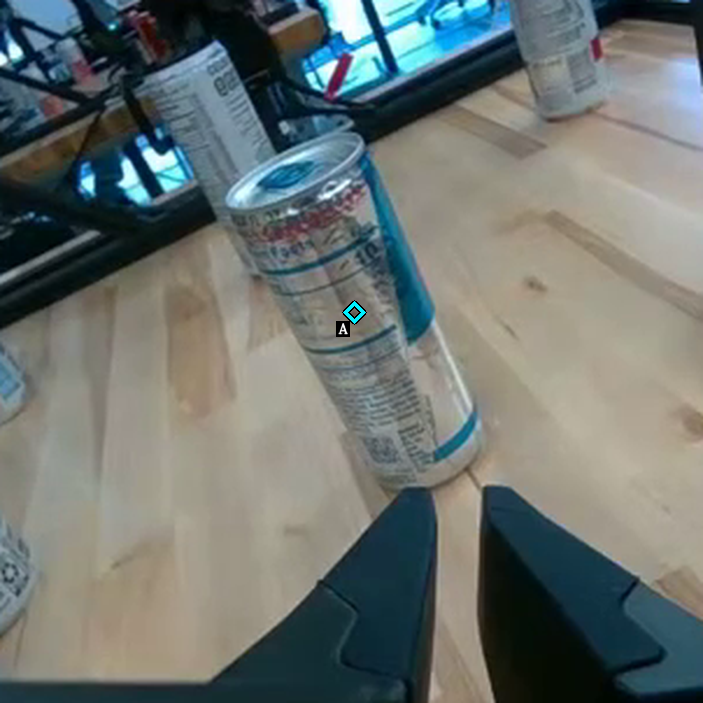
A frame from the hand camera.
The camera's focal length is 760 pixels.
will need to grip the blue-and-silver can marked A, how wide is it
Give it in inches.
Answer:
2.0 in.
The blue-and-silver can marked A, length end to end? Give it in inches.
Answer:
5.3 in.
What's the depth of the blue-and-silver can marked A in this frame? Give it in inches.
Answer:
10.4 in.
